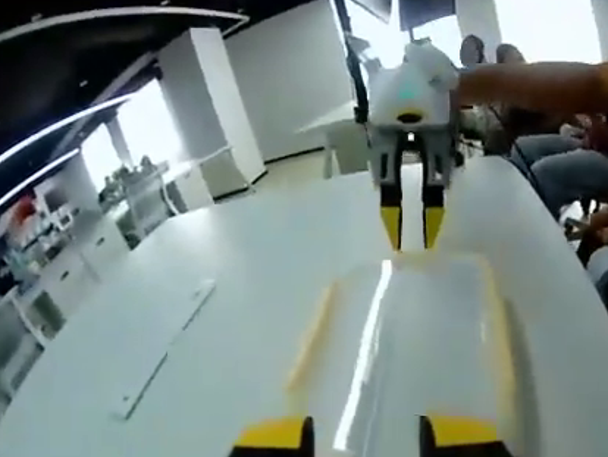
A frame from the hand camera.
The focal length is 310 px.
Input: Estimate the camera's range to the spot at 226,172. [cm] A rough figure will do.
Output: 425 cm
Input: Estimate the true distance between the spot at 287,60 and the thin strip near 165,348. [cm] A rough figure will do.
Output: 512 cm
